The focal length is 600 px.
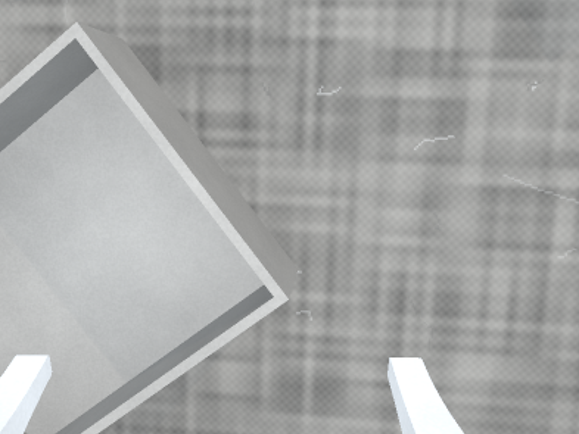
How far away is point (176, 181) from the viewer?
169 mm

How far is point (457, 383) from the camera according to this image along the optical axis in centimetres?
17.4

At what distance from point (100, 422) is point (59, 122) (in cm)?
8.4

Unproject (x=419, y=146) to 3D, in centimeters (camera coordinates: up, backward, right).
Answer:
(1.9, -16.4, 3.5)

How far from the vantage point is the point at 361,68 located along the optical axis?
162mm

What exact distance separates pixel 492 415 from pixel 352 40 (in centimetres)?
11.4

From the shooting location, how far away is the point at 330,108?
16.5cm

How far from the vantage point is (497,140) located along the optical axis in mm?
162

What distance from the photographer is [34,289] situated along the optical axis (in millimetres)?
178

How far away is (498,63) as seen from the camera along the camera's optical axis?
0.16m

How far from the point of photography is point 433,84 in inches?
6.35

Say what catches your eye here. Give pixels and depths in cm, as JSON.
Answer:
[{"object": "tray", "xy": [52, 252], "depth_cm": 17.5}]

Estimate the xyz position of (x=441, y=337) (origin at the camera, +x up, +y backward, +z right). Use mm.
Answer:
(-35, -172, 44)
